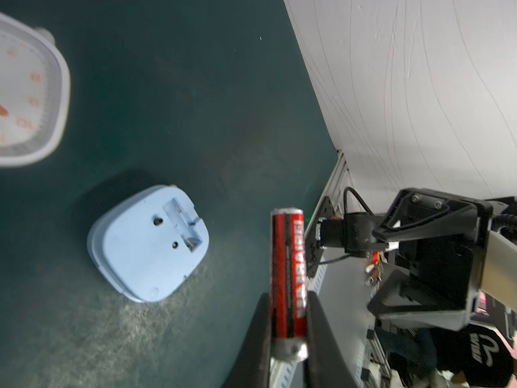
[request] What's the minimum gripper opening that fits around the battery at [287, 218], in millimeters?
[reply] 14 mm
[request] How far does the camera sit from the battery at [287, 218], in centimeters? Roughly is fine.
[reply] 10 cm
